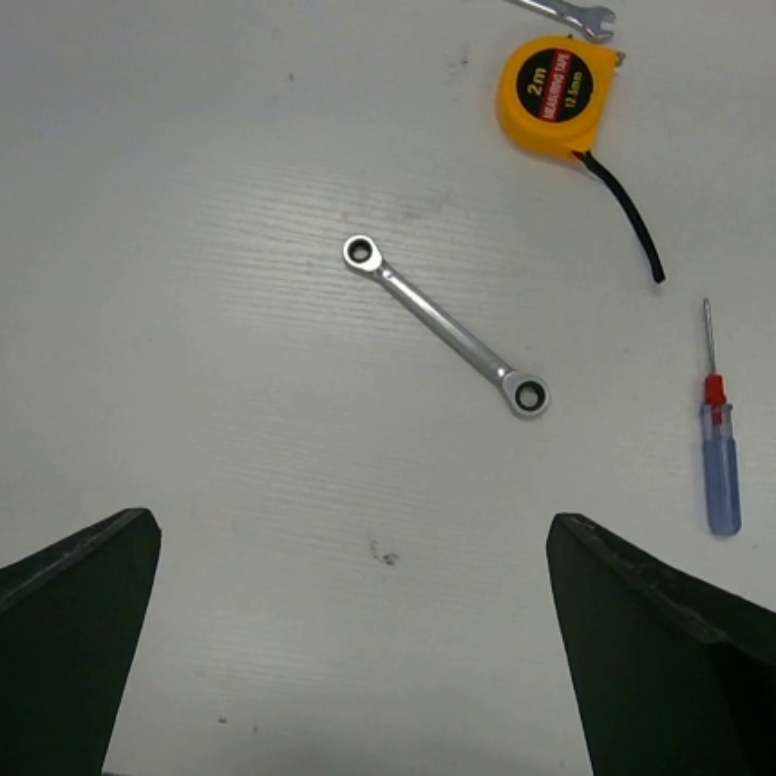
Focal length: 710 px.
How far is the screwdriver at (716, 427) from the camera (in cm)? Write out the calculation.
True span ≈ 12.5 cm
Opposite edges: (707, 301), (725, 535)
Span in pixels = √((725 - 707)² + (535 - 301)²) = 235 px
Distance from the camera = focal length · true span / span in pixels = 710 · 12.5 / 235 = 37.8 cm
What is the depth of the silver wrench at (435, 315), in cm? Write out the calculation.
True span ≈ 13.9 cm
Opposite edges: (348, 239), (544, 411)
Span in pixels = √((544 - 348)² + (411 - 239)²) = 261 px
Distance from the camera = focal length · true span / span in pixels = 710 · 13.9 / 261 = 37.8 cm
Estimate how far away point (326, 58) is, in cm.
38.6
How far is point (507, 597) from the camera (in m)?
0.376
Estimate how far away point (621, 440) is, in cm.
37.7
